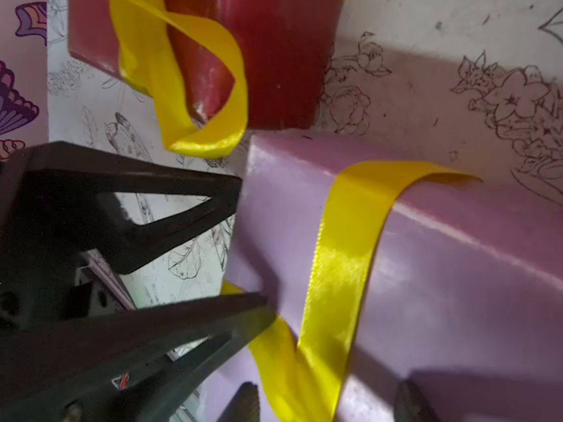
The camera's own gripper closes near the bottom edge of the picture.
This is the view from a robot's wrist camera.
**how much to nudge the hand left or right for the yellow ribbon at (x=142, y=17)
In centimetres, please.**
Left by 7.2 centimetres

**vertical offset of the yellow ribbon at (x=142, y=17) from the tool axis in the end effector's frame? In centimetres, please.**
Up by 9.4 centimetres

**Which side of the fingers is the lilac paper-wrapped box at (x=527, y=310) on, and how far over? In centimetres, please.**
Right by 4.6 centimetres

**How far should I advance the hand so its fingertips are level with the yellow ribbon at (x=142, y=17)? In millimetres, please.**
About 83 millimetres

